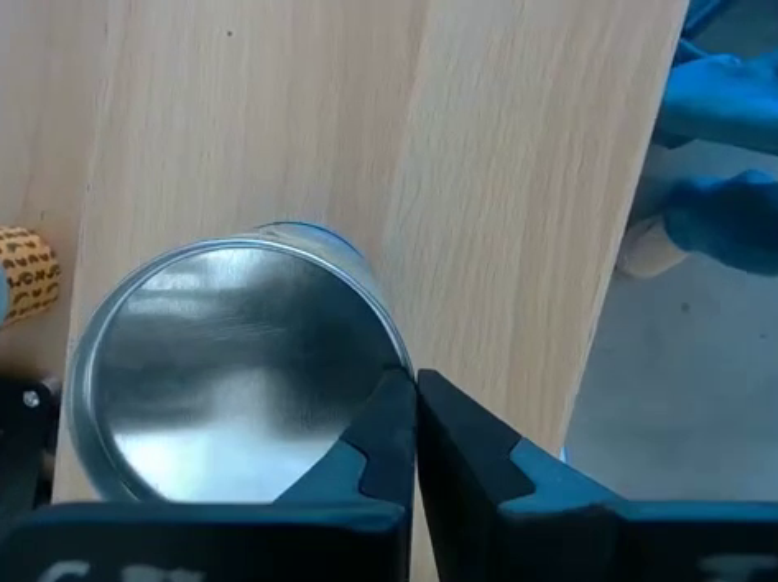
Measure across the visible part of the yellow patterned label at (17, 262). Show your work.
Physical size ≈ 5.4 cm
Endpoints: (4, 226), (37, 313)
Size in pixels = √((37 − 4)² + (313 − 226)²) = 93 px
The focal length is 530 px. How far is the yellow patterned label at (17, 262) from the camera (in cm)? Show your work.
Depth = focal length × physical size / size in pixels = 530 × 5.4 / 93 = 30.8 cm
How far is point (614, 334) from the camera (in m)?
1.19
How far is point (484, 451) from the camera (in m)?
0.07
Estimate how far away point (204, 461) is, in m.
0.12
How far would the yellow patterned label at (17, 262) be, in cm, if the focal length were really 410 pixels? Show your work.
Depth = focal length × physical size / size in pixels = 410 × 5.4 / 93 = 23.8 cm
